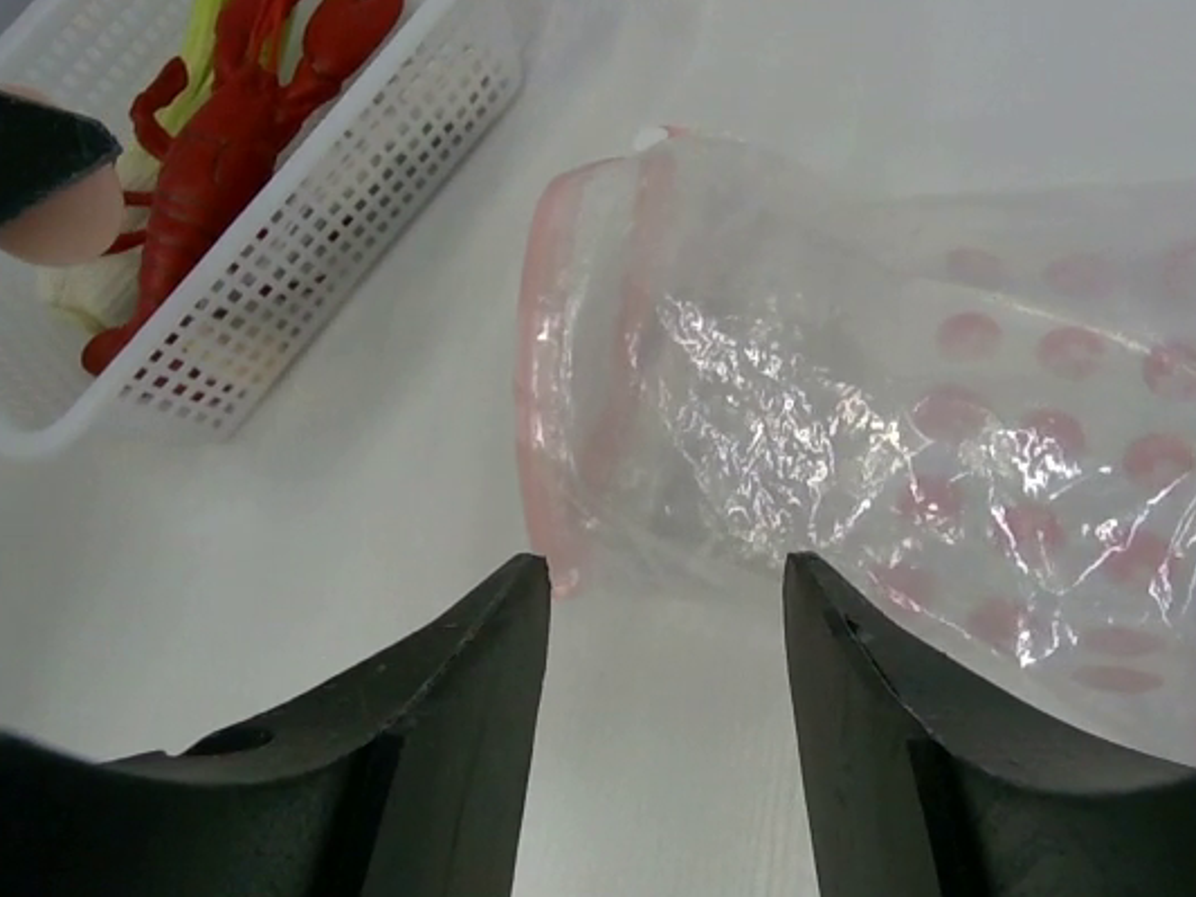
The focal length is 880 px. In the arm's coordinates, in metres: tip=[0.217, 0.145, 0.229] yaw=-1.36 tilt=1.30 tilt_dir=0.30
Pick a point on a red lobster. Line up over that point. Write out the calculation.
Red lobster: pixel (219, 162)
Spot straight below the gripper: (841, 716)
Gap right in the image ≈ -0.295 m
Gap up in the image ≈ 0.283 m
Image right, in the arm's axes = (cos(yaw), sin(yaw)) = (cos(-1.36), sin(-1.36)) = (0.209, -0.978)
Image up, in the arm's axes = (-sin(yaw), cos(yaw)) = (0.978, 0.209)
Move = gap right × image right + gap up × image up = -0.295 × (0.209, -0.978) + 0.283 × (0.978, 0.209) = (0.215, 0.348) m
Target = tip + move = (0.217, 0.145) + (0.215, 0.348) = (0.432, 0.493) m
Distance to move = √(0.215² + 0.348²) = 0.409 m
Lined up to begin with (within 0.02 m)? 0.409 ≥ 0.02, so no
